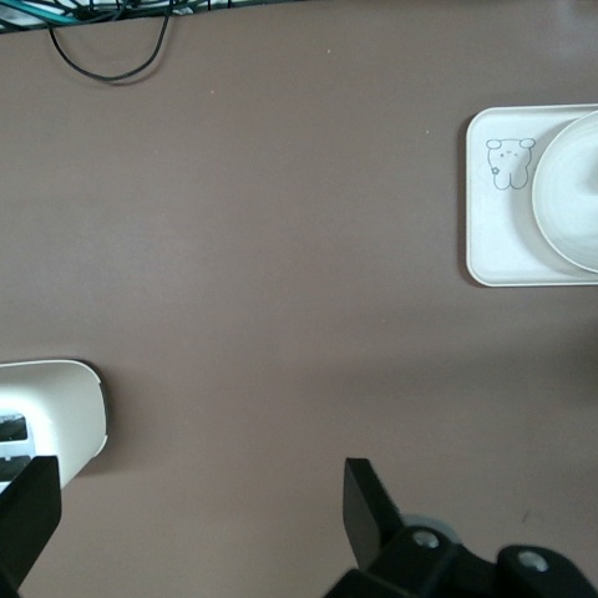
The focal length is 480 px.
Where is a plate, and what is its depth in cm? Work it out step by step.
Location: (577, 212)
Endpoints: (579, 118), (579, 267)
Size in pixels = 267 - 118 = 149 px
Physical size ≈ 18.1 cm
Depth = focal length · physical size / size in pixels = 480 · 18.1 / 149 = 58.3 cm
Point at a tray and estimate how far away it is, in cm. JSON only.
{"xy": [496, 238], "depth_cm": 60.5}
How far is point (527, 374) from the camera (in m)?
0.62
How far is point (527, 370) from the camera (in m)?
0.62
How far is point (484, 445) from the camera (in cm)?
62.4
